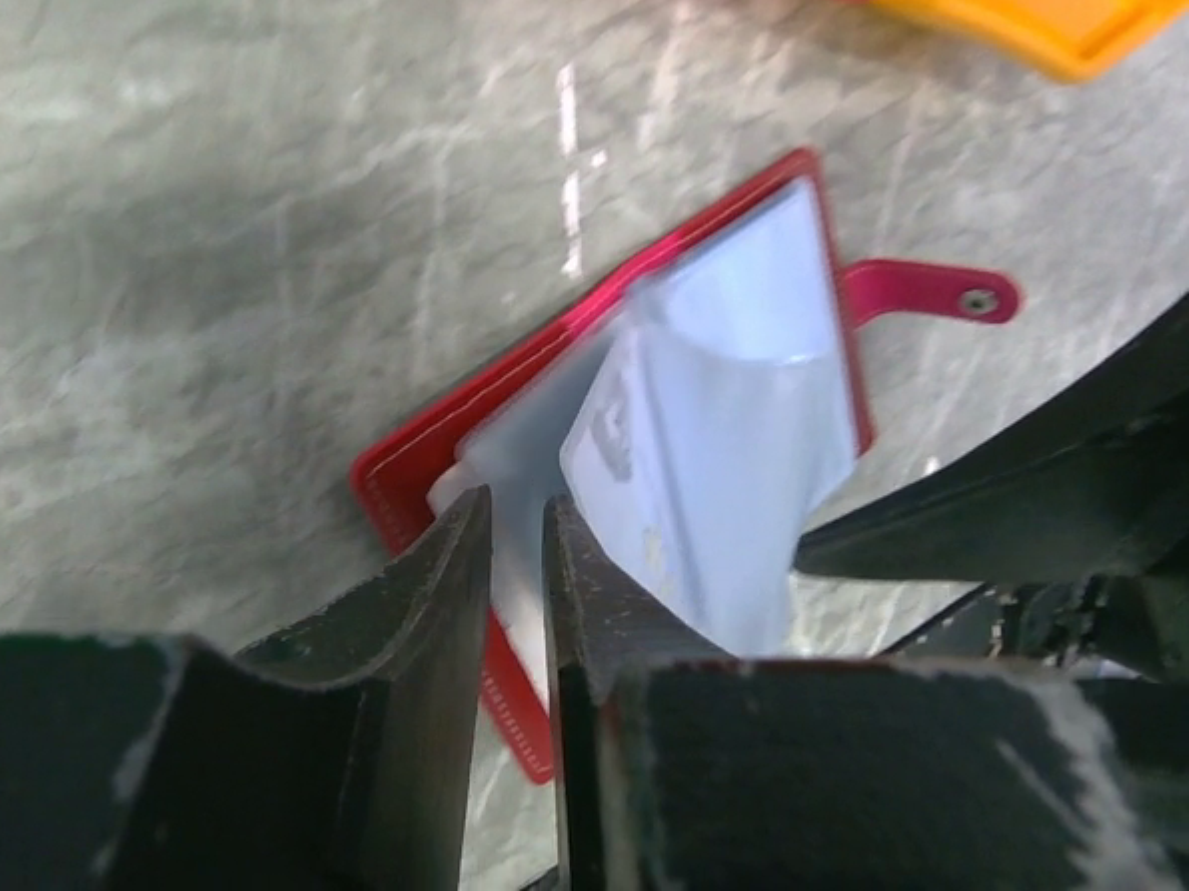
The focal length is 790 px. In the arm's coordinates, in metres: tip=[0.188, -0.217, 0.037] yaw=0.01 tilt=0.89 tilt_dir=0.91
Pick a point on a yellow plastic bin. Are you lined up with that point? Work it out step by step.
Yellow plastic bin: pixel (1066, 0)
Going straight down, the gripper lands at: (457, 481)
Error right in the image ≈ 0.165 m
Error up in the image ≈ 0.114 m
Image right, in the arm's axes = (cos(yaw), sin(yaw)) = (cos(0.01), sin(0.01)) = (1.000, 0.010)
Image up, in the arm's axes = (-sin(yaw), cos(yaw)) = (-0.010, 1.000)
Move = error right × image right + error up × image up = 0.165 × (1.000, 0.010) + 0.114 × (-0.010, 1.000) = (0.164, 0.116) m
New position = tip + move = (0.188, -0.217) + (0.164, 0.116) = (0.352, -0.101) m
Length of the move = √(0.164² + 0.116²) = 0.201 m
Lined up (within 0.02 m)? 0.201 ≥ 0.02, so no
